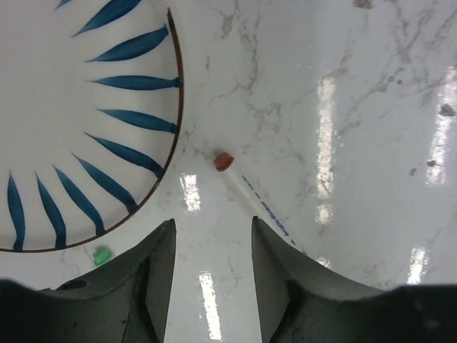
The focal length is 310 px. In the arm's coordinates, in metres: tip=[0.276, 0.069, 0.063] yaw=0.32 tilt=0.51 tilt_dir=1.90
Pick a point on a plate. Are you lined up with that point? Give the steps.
Plate: pixel (72, 82)
Where the gripper would land: (214, 187)
Gap right in the image ≈ -0.076 m
Gap up in the image ≈ 0.066 m
Image right, in the arm's axes = (cos(yaw), sin(yaw)) = (cos(0.32), sin(0.32)) = (0.949, 0.315)
Image up, in the arm's axes = (-sin(yaw), cos(yaw)) = (-0.315, 0.949)
Move = gap right · image right + gap up · image up = -0.076 · (0.949, 0.315) + 0.066 · (-0.315, 0.949) = (-0.093, 0.039) m
Target = tip + move = (0.276, 0.069) + (-0.093, 0.039) = (0.183, 0.108) m
Distance to move = √((-0.093)² + 0.039²) = 0.101 m
Lined up (within 0.02 m)? 0.101 ≥ 0.02, so no
